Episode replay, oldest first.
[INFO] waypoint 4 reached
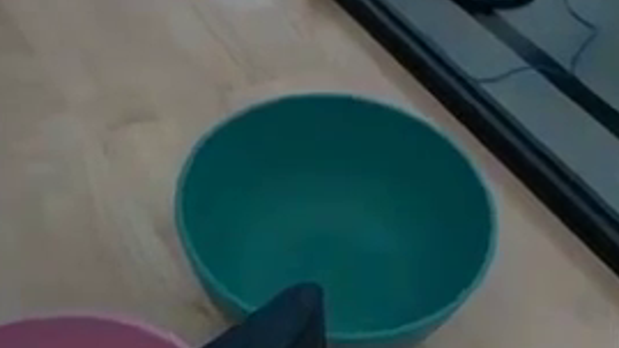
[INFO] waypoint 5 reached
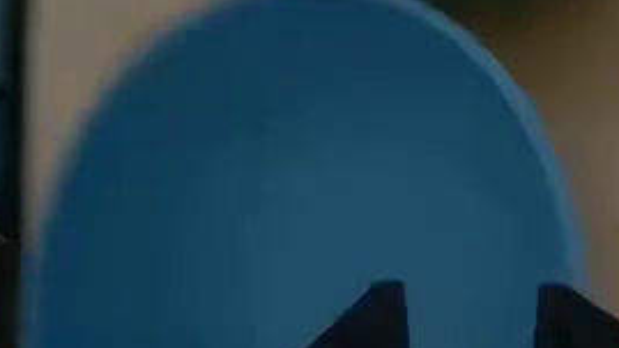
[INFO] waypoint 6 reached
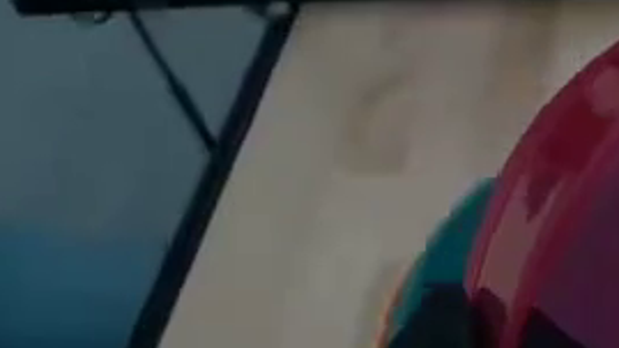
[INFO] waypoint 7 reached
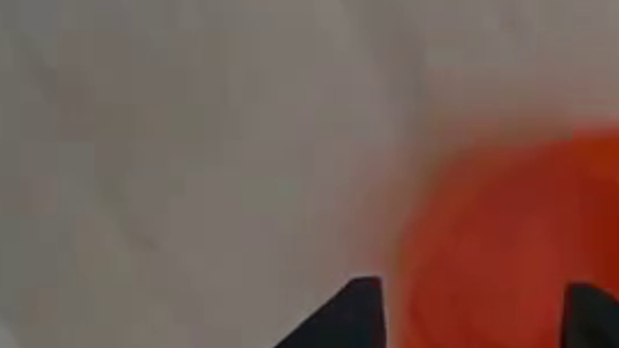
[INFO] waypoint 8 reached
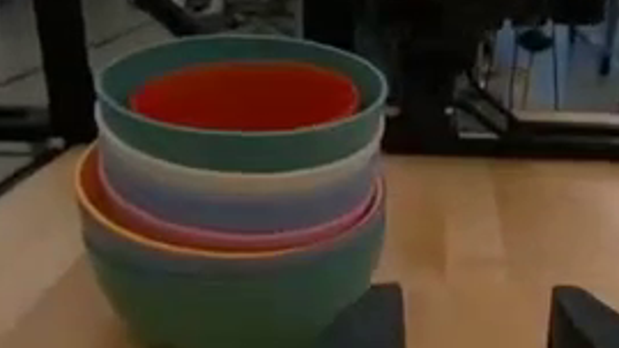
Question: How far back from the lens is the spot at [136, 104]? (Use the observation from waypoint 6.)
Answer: 70.5 inches

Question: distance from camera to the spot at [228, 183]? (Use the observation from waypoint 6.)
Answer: 20.1 inches

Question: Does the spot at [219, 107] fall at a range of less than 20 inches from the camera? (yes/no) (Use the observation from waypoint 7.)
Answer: yes

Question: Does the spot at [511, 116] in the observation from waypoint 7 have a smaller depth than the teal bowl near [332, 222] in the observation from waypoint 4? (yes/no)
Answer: yes

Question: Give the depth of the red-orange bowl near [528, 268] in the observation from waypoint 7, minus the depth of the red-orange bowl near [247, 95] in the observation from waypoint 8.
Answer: -8.3 inches

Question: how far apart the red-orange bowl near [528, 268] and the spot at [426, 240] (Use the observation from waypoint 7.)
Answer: 1.5 inches

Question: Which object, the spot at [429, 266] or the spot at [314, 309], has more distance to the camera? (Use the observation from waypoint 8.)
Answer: the spot at [429, 266]

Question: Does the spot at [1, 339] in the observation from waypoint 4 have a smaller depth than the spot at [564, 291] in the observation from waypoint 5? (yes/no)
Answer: no

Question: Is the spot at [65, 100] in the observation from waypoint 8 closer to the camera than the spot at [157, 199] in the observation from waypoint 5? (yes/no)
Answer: no

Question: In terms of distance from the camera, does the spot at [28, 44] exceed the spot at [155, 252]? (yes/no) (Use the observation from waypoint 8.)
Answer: yes

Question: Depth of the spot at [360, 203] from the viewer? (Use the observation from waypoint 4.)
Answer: 16.6 inches

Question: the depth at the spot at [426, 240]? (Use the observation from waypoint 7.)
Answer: 9.5 inches

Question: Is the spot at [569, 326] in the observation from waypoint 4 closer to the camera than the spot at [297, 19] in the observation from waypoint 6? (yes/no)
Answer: yes

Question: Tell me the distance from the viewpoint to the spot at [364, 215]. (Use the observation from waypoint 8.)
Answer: 15.5 inches

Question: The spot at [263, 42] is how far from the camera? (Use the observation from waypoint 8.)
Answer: 18.1 inches

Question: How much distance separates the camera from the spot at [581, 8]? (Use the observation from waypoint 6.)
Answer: 20.1 inches

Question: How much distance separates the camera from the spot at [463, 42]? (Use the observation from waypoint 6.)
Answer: 20.7 inches

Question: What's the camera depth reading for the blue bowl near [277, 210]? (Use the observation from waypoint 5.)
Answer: 9.2 inches

